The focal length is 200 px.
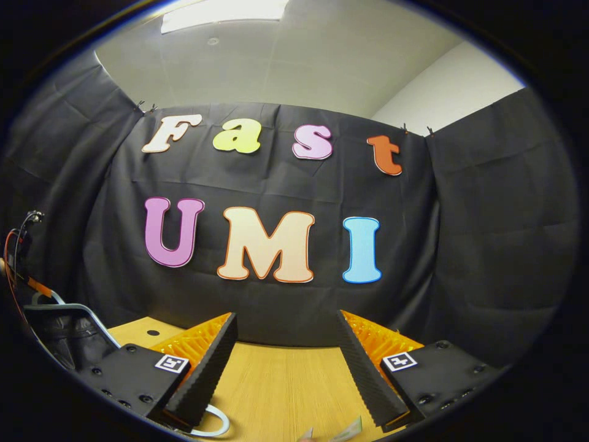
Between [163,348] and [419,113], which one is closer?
[163,348]

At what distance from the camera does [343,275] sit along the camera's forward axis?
0.760 m

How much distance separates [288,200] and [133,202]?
73.5 cm

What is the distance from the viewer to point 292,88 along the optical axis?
72.84 inches

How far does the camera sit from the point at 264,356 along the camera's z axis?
0.578 m

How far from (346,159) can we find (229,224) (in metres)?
0.653

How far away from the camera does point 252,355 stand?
0.579 meters

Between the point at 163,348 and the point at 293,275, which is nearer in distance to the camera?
the point at 163,348

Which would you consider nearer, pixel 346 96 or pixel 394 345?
pixel 394 345

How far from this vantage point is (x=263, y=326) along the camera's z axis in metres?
0.667

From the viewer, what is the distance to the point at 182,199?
72.8 cm

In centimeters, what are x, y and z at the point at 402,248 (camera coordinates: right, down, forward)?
(51.2, 14.3, 82.5)

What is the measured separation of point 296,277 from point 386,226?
1.620ft

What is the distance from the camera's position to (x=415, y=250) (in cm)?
84.8

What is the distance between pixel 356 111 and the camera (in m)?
2.212

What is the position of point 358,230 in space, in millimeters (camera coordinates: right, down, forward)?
(275, 46, 819)

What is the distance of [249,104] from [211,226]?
0.832 metres
